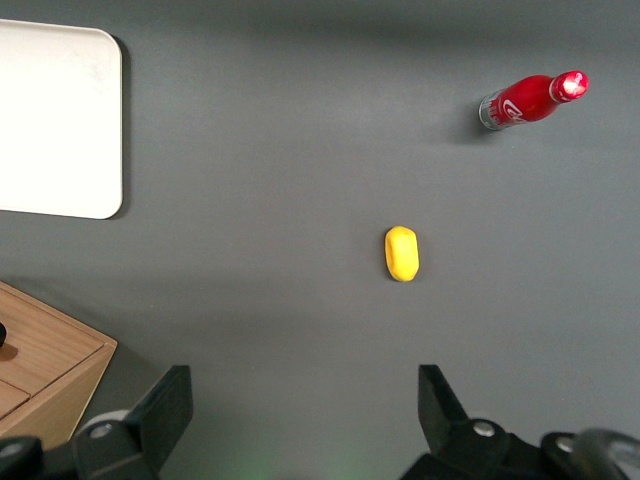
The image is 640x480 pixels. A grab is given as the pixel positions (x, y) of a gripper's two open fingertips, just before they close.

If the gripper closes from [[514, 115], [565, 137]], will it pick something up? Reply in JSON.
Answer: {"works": false, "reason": "misses"}

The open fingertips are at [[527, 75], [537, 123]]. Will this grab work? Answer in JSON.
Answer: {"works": false, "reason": "misses"}

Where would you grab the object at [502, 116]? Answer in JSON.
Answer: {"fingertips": [[546, 68], [557, 116]]}

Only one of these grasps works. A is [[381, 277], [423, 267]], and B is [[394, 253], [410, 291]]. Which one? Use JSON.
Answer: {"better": "A", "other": "finger_hits_object"}

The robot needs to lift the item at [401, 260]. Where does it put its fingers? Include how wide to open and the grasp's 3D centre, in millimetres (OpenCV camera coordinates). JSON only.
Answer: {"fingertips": [[378, 254], [421, 250]], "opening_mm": 64, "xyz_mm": [112, 18, 577]}

